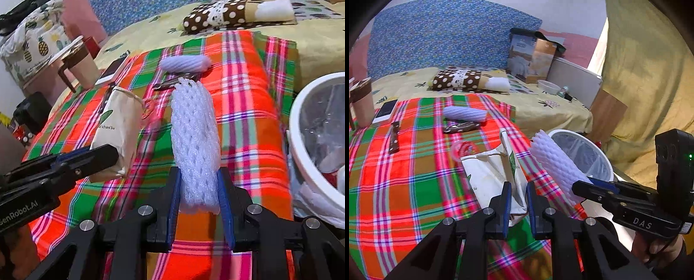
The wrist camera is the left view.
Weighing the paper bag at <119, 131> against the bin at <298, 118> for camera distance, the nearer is the paper bag.
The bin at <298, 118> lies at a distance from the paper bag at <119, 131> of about 8 inches.
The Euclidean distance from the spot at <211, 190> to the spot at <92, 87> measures 21 inches.
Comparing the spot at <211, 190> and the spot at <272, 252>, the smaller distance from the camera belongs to the spot at <272, 252>.
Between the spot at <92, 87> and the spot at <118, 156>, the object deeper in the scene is the spot at <92, 87>.
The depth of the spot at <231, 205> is 3 inches.
